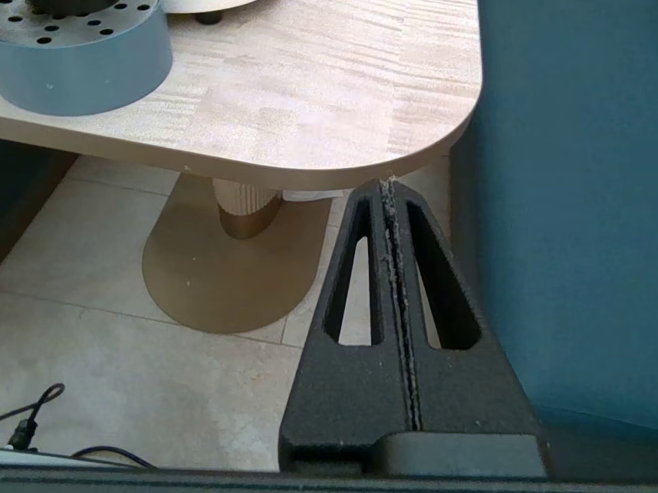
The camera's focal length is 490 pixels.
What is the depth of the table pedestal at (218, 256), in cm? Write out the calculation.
Real size: about 39.3 cm
Opposite edges: (146, 243), (314, 274)
Apparent size = sqrt((314 - 146)^2 + (274 - 243)^2) = 171 px
Distance from the camera = focal length * real size / apparent size = 490 * 39.3 / 171 = 112.6 cm
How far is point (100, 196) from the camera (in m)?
1.21
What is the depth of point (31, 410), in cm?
88.9
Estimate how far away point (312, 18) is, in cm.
41.4
